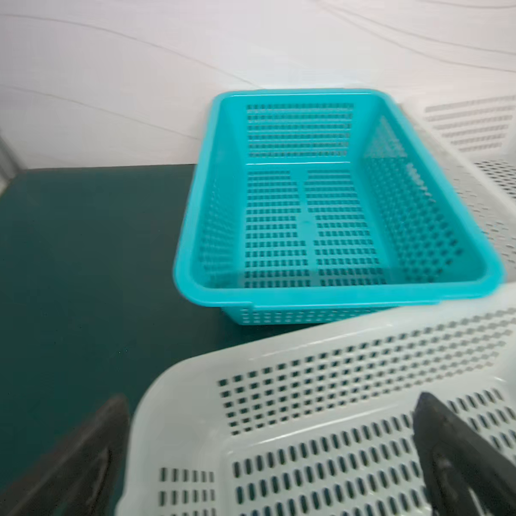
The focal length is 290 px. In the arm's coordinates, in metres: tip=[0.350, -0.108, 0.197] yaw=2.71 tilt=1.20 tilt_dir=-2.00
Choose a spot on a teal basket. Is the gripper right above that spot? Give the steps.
Teal basket: at (330, 228)
Going straight down, the gripper lands at: (266, 480)
Gap right in the image ≈ 0.089 m
Gap up in the image ≈ 0.259 m
Image right, in the arm's axes = (cos(yaw), sin(yaw)) = (cos(2.71), sin(2.71)) = (-0.908, 0.418)
Image up, in the arm's axes = (-sin(yaw), cos(yaw)) = (-0.418, -0.908)
Move = gap right × image right + gap up × image up = 0.089 × (-0.908, 0.418) + 0.259 × (-0.418, -0.908) = (-0.189, -0.198) m
Goal = tip + move = (0.350, -0.108) + (-0.189, -0.198) = (0.161, -0.306) m
Length of the move = √((-0.189)² + (-0.198)²) = 0.274 m
Lined up (within 0.02 m)? 0.274 ≥ 0.02, so no
